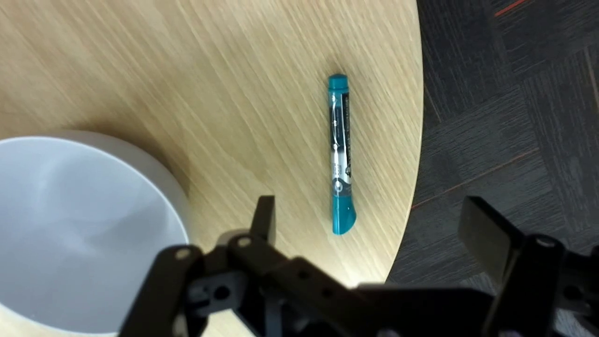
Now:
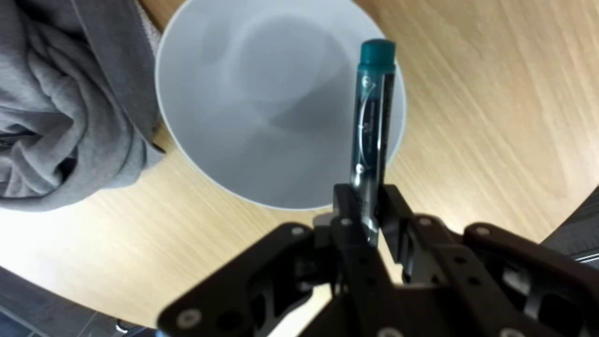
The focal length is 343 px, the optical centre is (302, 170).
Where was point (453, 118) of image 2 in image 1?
hidden
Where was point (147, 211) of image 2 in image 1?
out of view
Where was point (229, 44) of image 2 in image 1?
[35, 174]
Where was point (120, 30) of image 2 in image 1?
out of view
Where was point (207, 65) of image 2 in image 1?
[8, 194]
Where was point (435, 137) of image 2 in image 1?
hidden
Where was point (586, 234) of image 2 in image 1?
hidden
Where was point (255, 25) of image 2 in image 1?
[65, 159]
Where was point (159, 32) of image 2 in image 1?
out of view
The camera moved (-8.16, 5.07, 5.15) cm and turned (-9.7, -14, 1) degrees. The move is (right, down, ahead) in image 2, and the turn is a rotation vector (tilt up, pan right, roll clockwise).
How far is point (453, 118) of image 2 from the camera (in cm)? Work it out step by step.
Match in image 1: hidden, so can't triangulate
Estimated depth ≈ 27.9 cm
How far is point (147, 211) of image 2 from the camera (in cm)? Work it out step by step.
Match in image 1: out of view, so can't triangulate
Estimated depth ≈ 41.2 cm
